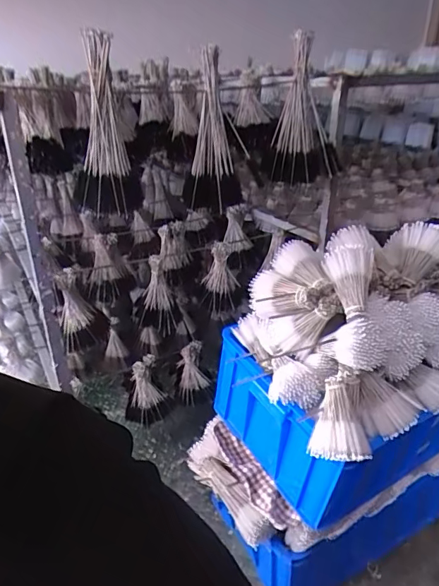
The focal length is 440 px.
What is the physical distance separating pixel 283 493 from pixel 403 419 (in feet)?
1.057

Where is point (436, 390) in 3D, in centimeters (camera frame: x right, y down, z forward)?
(43.5, 19.6, 87.5)

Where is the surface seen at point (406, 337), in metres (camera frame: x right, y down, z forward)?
(0.351, 0.083, 0.818)

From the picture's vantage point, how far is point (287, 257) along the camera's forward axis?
90.9 centimetres

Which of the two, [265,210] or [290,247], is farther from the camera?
[265,210]

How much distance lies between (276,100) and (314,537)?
1.196 metres

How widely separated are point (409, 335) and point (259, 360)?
0.997 ft

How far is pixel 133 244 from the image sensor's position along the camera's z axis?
5.409 feet

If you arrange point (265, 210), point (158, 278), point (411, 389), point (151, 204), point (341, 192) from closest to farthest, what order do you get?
point (411, 389) → point (158, 278) → point (265, 210) → point (341, 192) → point (151, 204)

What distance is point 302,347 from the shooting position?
0.857 metres

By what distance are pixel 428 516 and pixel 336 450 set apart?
77.1 centimetres

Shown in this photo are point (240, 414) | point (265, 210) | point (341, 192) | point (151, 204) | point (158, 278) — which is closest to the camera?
point (240, 414)

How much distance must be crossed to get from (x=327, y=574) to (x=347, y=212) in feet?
3.662

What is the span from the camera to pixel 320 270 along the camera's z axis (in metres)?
0.865

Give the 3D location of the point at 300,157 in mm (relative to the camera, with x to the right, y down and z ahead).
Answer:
(200, -336, 1081)

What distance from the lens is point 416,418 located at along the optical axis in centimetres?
79.9

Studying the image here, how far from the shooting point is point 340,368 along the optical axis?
79.7cm

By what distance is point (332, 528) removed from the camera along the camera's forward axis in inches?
36.06

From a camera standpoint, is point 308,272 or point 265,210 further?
point 265,210

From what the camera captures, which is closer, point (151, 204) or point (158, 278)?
point (158, 278)

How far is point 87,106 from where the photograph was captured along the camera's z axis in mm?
1288

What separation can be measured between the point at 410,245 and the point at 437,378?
0.298 m

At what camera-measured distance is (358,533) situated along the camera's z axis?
3.645 ft
